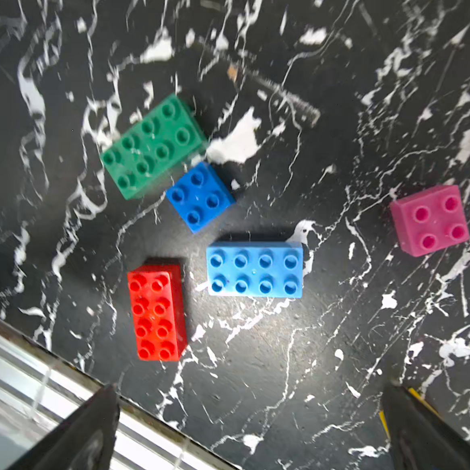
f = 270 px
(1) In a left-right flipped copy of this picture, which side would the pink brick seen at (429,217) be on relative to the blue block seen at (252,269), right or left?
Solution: Left
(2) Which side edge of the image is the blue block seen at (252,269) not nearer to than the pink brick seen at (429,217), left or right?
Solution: Right
